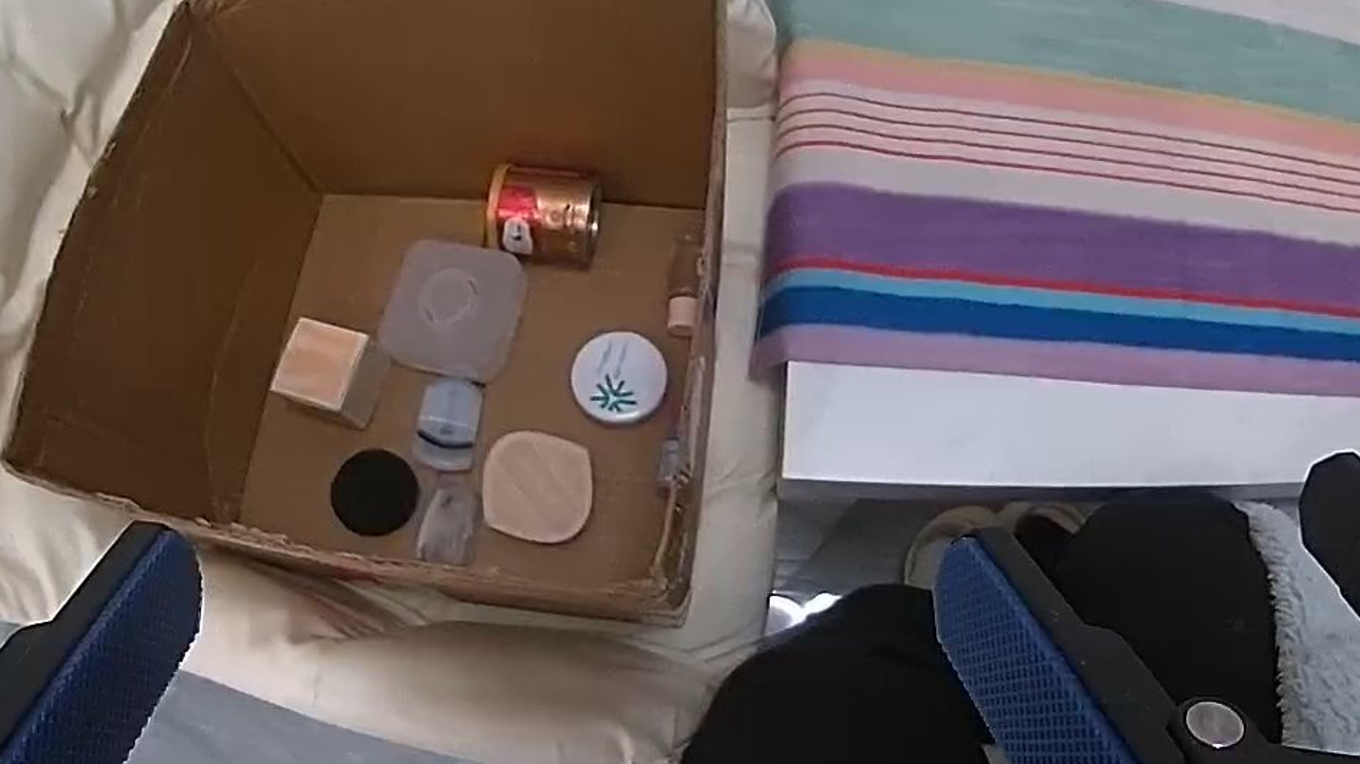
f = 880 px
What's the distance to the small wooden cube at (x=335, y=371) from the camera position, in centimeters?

Roughly 51.1 cm

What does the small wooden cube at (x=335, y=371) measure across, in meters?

Roughly 0.065 m

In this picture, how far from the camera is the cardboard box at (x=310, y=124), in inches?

Roughly 21.4 in

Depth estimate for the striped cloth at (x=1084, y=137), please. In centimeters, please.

Roughly 50.3 cm

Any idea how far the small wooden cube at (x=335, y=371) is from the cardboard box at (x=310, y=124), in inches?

Roughly 6.3 in

